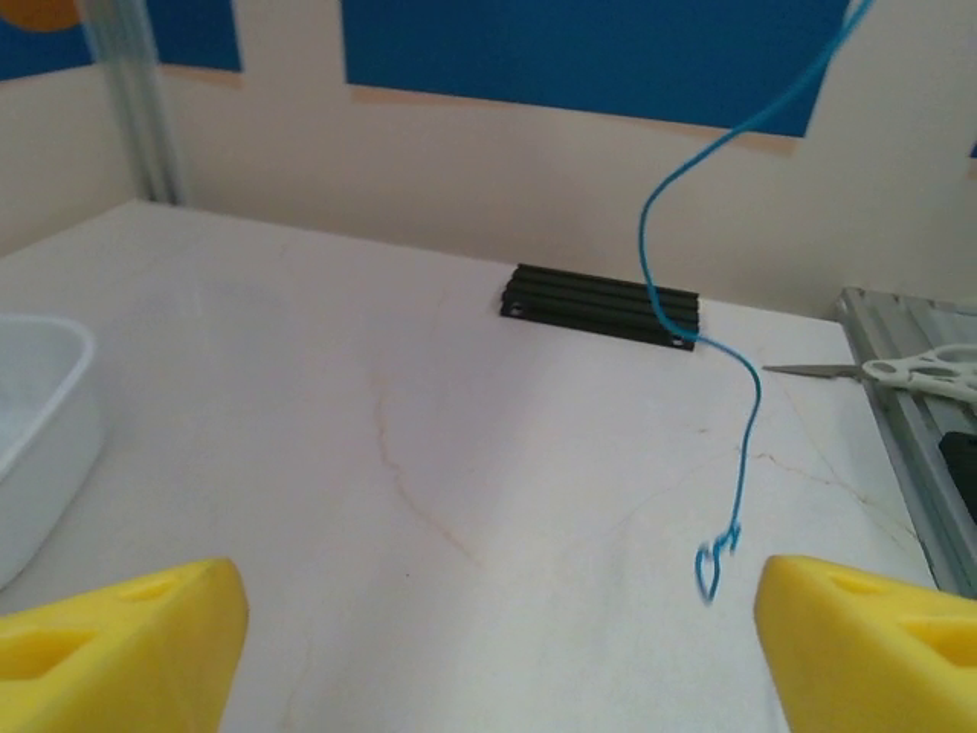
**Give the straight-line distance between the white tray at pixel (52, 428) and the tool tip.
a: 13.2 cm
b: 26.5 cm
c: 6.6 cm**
b: 26.5 cm

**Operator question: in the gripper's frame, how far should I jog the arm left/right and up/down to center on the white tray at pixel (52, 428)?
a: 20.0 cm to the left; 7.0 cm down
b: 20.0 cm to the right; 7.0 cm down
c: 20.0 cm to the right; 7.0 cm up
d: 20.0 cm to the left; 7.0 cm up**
a: 20.0 cm to the left; 7.0 cm down

